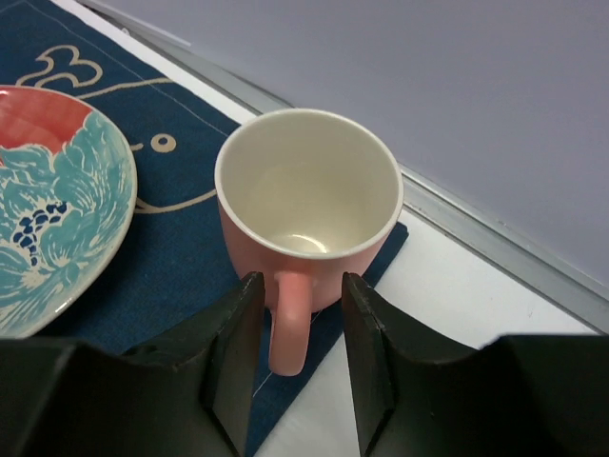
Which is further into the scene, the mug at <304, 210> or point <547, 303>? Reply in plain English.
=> Point <547, 303> is the more distant one.
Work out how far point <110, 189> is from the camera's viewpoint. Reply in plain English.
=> It's about 9.6 inches away.
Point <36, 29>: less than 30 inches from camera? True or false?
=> true
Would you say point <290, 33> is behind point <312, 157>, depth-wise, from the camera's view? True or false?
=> true
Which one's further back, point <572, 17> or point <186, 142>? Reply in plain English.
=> Point <186, 142> is the farther one.
